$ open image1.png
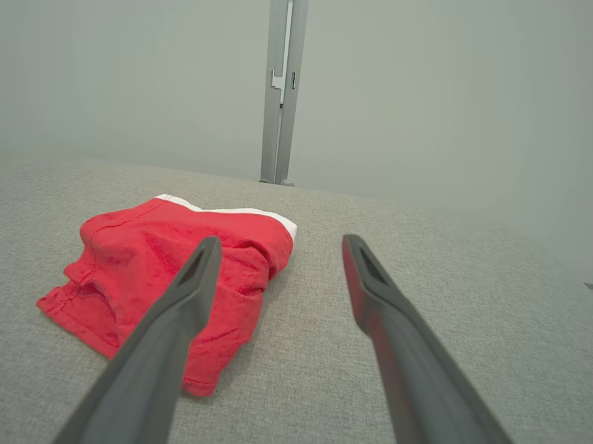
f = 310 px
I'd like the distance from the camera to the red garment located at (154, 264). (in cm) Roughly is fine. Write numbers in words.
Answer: Twenty-one centimetres
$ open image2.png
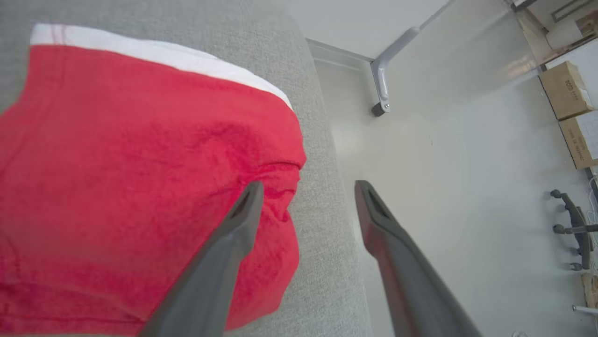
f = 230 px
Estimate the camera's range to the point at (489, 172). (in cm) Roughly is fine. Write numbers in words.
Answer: One hundred thirty-two centimetres
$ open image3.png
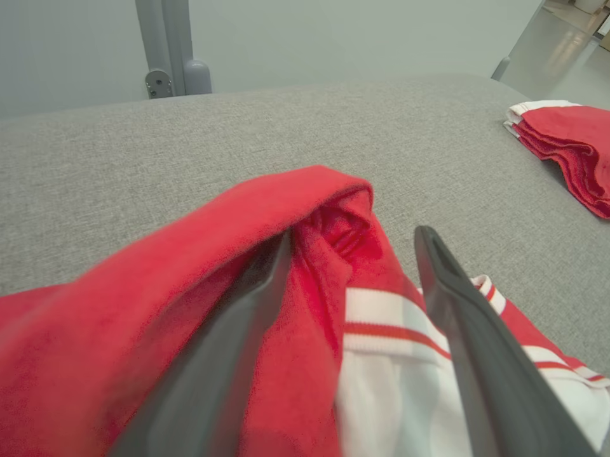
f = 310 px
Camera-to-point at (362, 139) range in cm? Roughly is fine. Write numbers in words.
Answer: Twenty-five centimetres
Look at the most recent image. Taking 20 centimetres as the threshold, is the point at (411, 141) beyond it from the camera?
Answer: Yes
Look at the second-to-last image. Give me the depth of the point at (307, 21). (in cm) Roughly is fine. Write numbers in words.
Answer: Sixty-five centimetres
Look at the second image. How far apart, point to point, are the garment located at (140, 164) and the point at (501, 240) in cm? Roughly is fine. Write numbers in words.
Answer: One hundred sixty-six centimetres
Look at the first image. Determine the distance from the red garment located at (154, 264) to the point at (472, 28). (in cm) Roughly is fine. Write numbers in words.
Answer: Seventy-four centimetres
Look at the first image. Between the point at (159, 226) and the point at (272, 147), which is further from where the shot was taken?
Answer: The point at (272, 147)
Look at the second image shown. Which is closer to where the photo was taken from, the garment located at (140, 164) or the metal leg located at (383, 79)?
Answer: The garment
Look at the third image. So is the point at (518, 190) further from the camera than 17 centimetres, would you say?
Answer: Yes
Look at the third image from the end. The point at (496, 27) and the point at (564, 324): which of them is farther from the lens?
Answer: The point at (496, 27)
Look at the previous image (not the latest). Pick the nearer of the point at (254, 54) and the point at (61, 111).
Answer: The point at (61, 111)
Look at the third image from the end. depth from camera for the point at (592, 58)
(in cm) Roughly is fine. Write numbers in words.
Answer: Sixty-two centimetres
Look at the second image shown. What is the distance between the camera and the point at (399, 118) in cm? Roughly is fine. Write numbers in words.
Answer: Ninety-two centimetres
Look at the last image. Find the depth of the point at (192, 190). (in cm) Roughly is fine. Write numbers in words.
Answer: Nineteen centimetres
